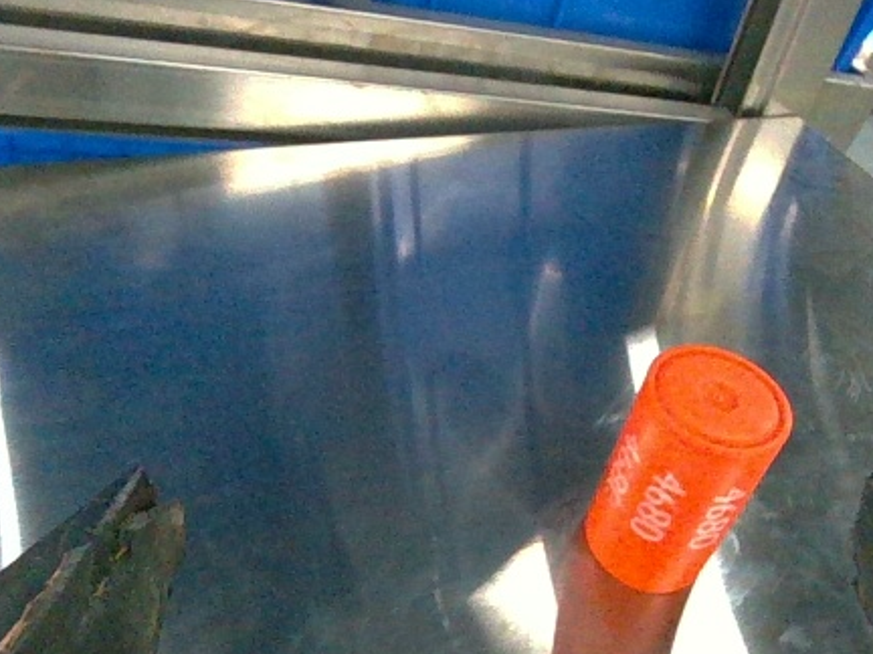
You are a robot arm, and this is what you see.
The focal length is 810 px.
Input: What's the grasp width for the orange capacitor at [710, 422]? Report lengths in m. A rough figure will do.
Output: about 0.04 meters
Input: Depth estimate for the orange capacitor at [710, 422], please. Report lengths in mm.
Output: about 250 millimeters
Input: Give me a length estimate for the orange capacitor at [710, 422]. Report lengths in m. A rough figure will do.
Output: about 0.09 meters
